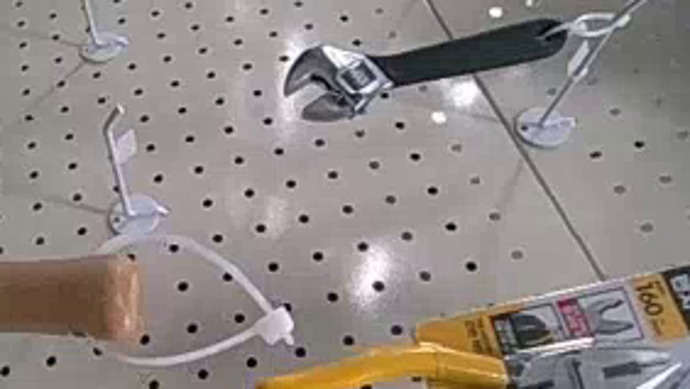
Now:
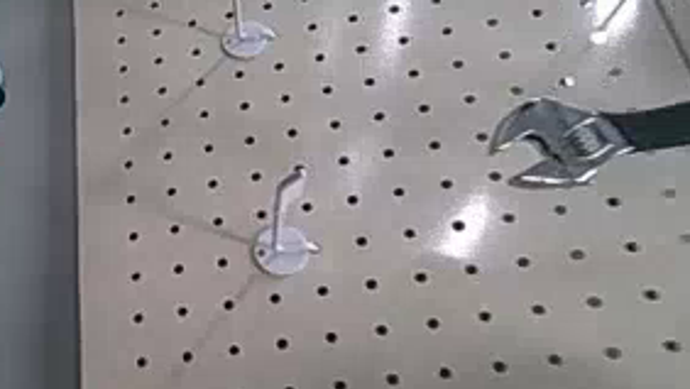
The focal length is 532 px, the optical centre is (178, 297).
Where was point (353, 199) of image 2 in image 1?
[199, 169]
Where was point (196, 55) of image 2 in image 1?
[59, 62]
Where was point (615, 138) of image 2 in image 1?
[380, 75]
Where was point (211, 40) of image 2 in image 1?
[72, 49]
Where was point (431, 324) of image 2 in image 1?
[272, 267]
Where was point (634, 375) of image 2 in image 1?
[444, 292]
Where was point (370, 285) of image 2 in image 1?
[217, 239]
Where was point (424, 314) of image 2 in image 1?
[265, 259]
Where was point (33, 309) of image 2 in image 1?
out of view
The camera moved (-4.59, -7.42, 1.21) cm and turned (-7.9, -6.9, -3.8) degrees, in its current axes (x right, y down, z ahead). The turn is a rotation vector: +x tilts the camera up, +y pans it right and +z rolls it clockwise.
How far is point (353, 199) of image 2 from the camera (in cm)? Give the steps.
Match in image 1: (199, 169)
Lens distortion: small
Corrected for the turn = (199, 169) rotated by (7.9, 6.9, 3.8) degrees = (278, 90)
Disparity in y = 90 − 199 = -109 px
Pixels from centre = 90 − 297 = -207 px
Depth = (focal length × move down − pixels from centre × move ahead) ÷ disparity = (532 × (-7.42) − (-207) × 1.21) ÷ (-109) = (-3947.44 − (-250.47)) ÷ (-109) = -3696.97 ÷ (-109) = 33.9 cm
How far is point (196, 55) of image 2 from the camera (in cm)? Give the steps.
Match in image 1: (59, 62)
Lens distortion: small
Corrected for the turn = (59, 62) rotated by (7.9, 6.9, 3.8) degrees = (138, -32)
Disparity in y = -32 − 55 = -87 px
Pixels from centre = -32 − 297 = -329 px
Depth = (focal length × move down − pixels from centre × move ahead) ÷ disparity = (532 × (-7.42) − (-329) × 1.21) ÷ (-87) = (-3947.44 − (-398.09)) ÷ (-87) = -3549.35 ÷ (-87) = 40.8 cm
